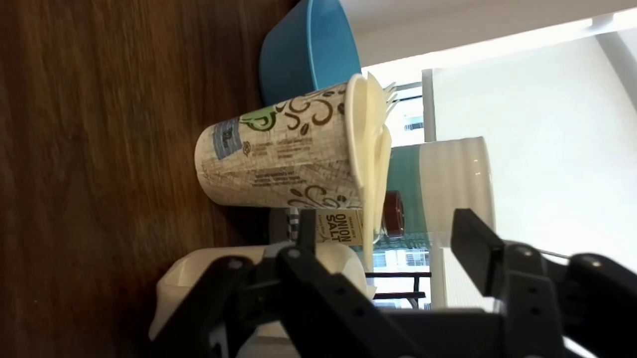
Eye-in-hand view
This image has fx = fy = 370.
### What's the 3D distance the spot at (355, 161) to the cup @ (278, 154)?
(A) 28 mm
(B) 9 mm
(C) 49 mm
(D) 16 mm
(C)

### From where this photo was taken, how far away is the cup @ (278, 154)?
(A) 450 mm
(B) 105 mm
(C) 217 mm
(C)

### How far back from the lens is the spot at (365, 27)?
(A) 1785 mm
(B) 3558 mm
(A)

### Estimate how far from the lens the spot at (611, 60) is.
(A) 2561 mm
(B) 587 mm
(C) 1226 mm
(C)

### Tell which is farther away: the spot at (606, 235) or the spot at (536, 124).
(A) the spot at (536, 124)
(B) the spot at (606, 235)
(A)

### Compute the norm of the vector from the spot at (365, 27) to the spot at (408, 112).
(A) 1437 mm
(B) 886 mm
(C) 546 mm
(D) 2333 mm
(C)

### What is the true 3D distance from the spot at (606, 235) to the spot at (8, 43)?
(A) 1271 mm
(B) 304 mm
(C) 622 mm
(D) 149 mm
(A)

